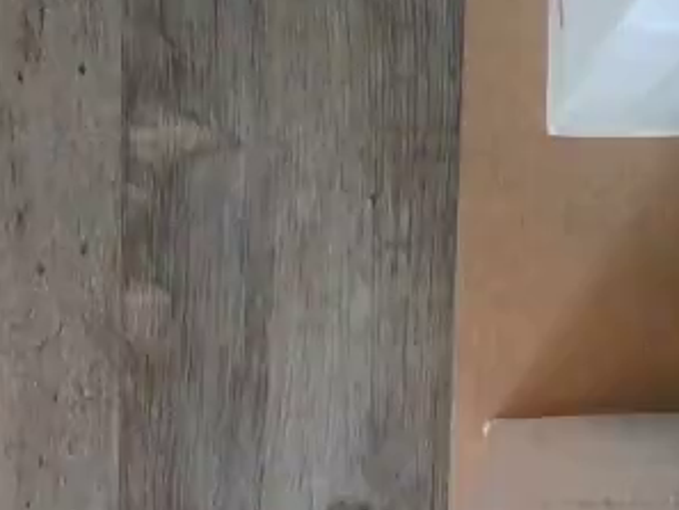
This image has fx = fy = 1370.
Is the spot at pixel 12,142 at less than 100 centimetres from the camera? yes
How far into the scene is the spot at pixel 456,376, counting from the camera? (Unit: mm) Maybe 307 millimetres.
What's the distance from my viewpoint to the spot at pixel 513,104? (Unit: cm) Estimated at 30.5 centimetres.
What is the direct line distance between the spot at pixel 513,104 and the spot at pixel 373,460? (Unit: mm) Close to 120 millimetres.
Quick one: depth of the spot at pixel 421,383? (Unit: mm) 378 millimetres, roughly.
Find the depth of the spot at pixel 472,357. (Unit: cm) It's roughly 30.6 centimetres from the lens.
